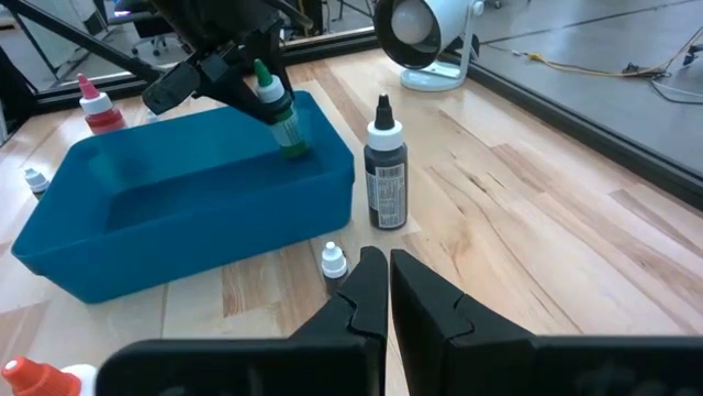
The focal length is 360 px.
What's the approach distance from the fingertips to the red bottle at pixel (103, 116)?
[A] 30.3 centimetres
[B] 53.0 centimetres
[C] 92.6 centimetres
[A]
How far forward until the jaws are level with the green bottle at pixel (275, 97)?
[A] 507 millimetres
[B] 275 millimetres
[B]
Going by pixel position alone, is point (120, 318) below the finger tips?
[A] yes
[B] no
[A]
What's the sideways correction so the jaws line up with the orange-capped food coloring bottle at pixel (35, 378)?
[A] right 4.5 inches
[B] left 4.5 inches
[B]
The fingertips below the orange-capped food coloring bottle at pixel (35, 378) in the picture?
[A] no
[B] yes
[A]
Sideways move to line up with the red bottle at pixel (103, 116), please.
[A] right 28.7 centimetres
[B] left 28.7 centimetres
[B]
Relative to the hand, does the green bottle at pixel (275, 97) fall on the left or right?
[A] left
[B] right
[A]
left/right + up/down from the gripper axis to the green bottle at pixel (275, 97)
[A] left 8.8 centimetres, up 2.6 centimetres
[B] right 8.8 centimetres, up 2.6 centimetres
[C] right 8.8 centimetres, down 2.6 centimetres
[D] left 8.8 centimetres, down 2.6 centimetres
[A]
